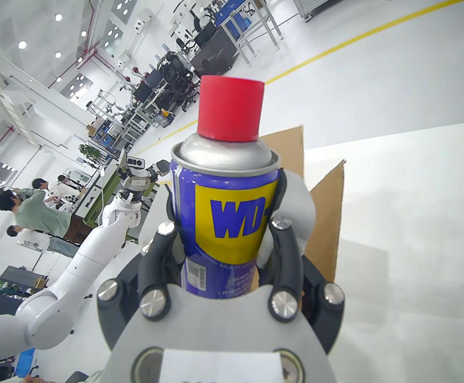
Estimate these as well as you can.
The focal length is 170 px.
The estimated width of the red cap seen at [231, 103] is 0.029 meters.
